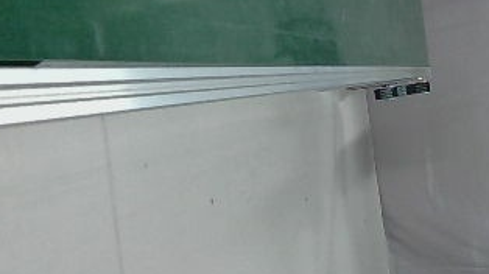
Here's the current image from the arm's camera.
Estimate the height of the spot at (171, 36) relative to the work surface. approximately 0 mm
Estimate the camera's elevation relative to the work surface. approximately 149 mm
